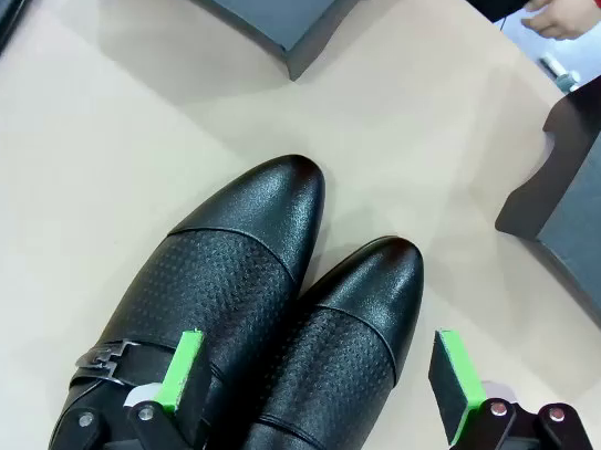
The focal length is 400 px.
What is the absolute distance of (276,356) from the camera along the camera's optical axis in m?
0.200

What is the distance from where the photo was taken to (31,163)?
245 mm

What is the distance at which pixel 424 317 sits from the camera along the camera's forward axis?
0.266m

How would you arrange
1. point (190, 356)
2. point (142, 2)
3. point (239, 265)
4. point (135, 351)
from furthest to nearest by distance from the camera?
point (142, 2) → point (239, 265) → point (135, 351) → point (190, 356)

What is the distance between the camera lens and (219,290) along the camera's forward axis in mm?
196

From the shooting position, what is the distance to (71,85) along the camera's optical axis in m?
0.257

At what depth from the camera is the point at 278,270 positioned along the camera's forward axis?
0.695 feet

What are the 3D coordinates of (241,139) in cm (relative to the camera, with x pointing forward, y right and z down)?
(26.9, -4.0, -5.8)

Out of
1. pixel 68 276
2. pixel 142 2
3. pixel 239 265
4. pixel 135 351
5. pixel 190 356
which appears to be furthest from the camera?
pixel 142 2

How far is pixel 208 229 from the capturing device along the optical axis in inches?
8.59

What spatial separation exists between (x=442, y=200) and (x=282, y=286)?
5.60 inches

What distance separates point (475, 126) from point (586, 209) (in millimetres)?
113

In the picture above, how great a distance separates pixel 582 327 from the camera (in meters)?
0.283

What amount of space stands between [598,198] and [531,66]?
16.6 centimetres

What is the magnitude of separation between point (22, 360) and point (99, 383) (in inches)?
4.76

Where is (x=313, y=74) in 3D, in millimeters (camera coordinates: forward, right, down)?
(284, 10, -112)

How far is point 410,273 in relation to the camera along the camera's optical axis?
0.230 meters

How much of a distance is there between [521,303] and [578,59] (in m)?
1.842

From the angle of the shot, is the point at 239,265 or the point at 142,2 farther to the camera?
the point at 142,2

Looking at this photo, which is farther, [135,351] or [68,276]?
[68,276]

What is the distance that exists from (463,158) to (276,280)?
179mm

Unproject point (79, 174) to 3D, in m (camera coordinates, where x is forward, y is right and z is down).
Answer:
(0.249, -0.154, -0.035)

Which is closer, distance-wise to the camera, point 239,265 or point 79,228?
point 239,265
